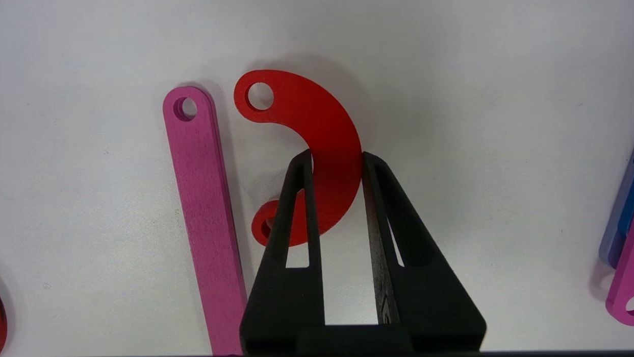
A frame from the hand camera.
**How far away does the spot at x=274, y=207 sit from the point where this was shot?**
Somewhere near 136 millimetres.

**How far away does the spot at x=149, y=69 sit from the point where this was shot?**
Somewhere near 129 millimetres.

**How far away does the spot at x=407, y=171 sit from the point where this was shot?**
Somewhere near 134 millimetres.

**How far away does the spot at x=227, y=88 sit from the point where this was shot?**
Somewhere near 129 millimetres.

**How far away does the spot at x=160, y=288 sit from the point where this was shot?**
Somewhere near 149 millimetres.

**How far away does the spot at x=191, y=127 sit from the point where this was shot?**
Somewhere near 126 millimetres.

